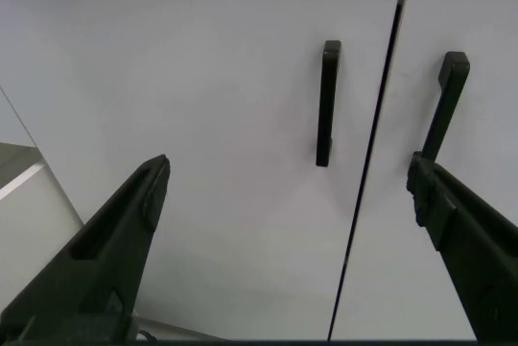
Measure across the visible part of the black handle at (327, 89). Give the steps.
Actual span ≈ 10.0 cm
Edges: (320, 165), (332, 41)
Span in the image = √((332 - 320)² + (165 - 41)²) = 125 px
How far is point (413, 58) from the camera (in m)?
0.218
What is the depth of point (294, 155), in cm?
29.4
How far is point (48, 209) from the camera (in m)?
0.446
